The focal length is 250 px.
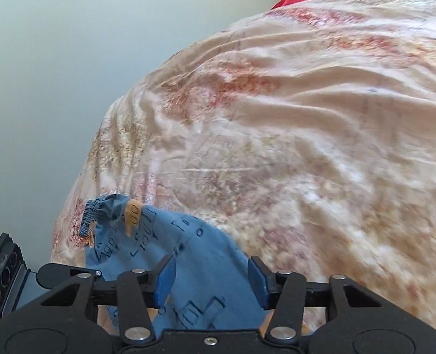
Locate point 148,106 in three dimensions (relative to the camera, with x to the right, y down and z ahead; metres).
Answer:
(-0.160, -0.167, 0.543)

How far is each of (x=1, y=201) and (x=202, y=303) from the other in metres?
1.470

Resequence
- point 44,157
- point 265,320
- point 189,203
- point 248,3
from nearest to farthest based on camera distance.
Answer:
point 265,320 < point 189,203 < point 44,157 < point 248,3

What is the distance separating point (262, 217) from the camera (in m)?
0.235

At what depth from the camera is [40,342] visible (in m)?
0.039

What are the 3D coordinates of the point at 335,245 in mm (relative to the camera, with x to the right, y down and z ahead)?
(93, 52, 175)

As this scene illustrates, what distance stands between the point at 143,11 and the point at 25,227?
60.03 inches

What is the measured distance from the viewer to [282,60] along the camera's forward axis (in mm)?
367

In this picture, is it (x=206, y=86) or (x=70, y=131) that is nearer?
(x=206, y=86)

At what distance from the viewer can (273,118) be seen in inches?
12.09

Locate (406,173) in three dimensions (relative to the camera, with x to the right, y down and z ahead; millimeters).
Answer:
(158, -8, 165)

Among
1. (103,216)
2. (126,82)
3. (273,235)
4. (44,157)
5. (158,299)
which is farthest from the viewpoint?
(126,82)

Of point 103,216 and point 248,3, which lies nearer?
point 103,216

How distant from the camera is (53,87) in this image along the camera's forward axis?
3.606ft

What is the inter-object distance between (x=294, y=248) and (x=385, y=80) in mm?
215

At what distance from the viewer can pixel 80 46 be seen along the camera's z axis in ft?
3.710

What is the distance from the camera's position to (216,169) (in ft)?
1.073

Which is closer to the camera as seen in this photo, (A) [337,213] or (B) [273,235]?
(A) [337,213]

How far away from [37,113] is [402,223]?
1.519m

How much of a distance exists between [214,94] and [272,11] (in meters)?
0.321

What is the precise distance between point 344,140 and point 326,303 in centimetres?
19.4

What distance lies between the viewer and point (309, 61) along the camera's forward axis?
323mm

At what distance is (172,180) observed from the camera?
37.2 cm
